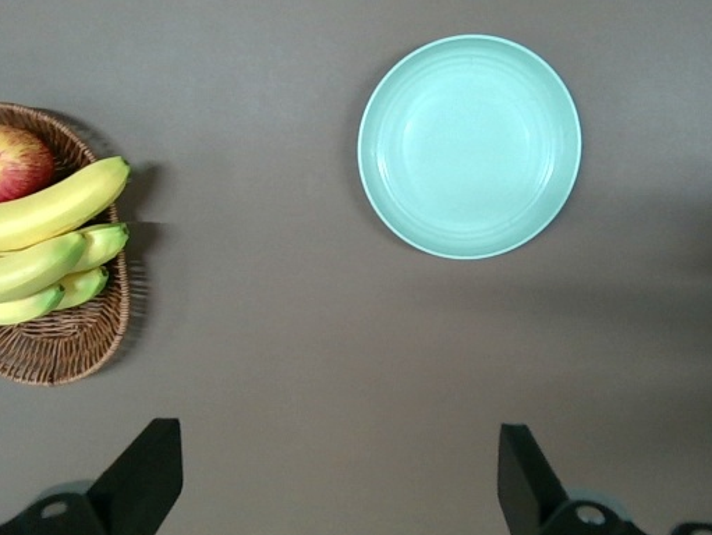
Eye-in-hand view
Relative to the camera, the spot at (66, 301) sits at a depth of 51.4 centimetres.
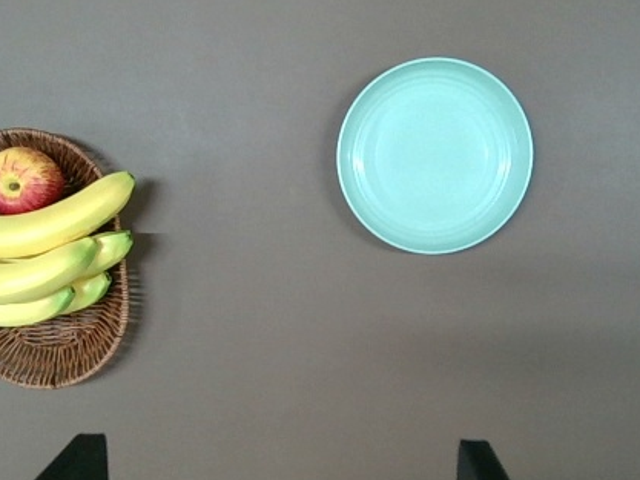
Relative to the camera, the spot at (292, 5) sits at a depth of 62.3 centimetres.
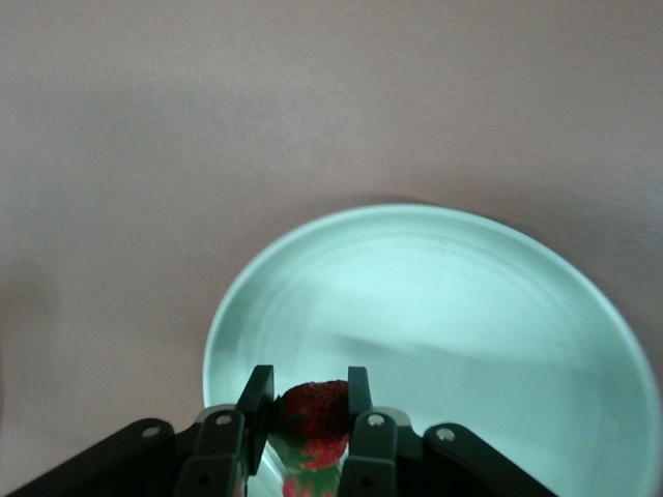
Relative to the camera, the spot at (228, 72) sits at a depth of 19.5 centimetres.
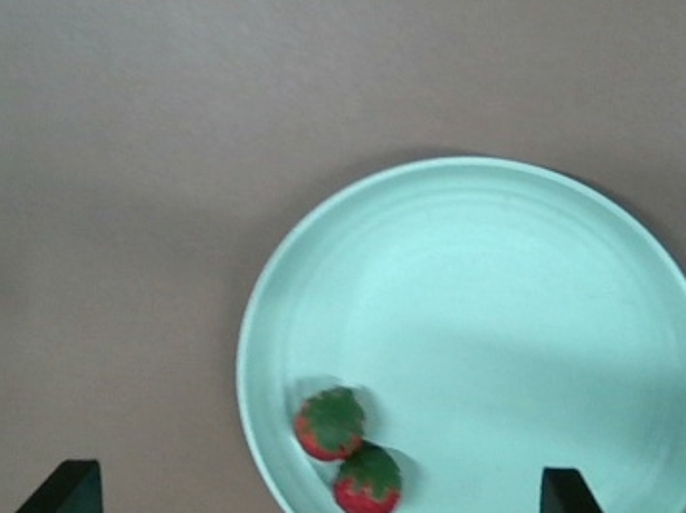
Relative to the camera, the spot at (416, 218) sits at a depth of 31.9 centimetres.
